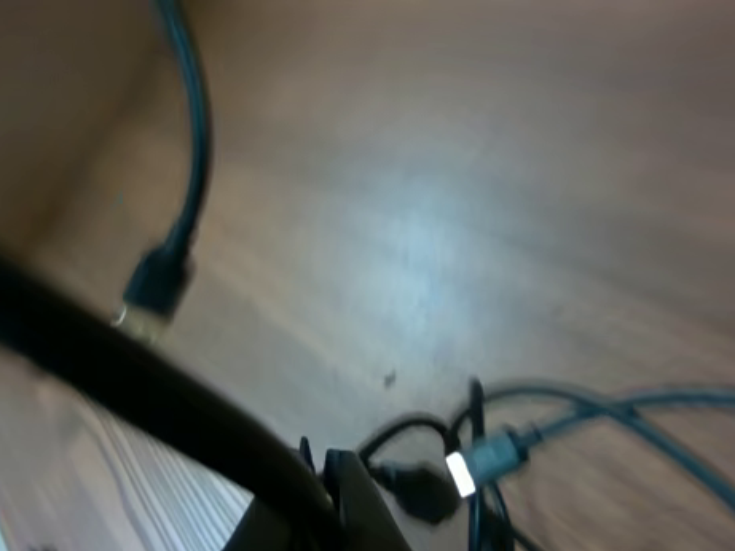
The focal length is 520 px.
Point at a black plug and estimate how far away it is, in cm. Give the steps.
Location: (424, 491)
Endpoints: (396, 464), (449, 517)
Size in pixels = sqrt((449 - 396)**2 + (517 - 464)**2) = 75 px
True size ~ 4.9 cm
Distance = focal length * true size / size in pixels = 520 * 4.9 / 75 = 34.0 cm
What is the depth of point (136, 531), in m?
0.489
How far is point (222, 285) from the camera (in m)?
0.531
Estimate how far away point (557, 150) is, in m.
0.377
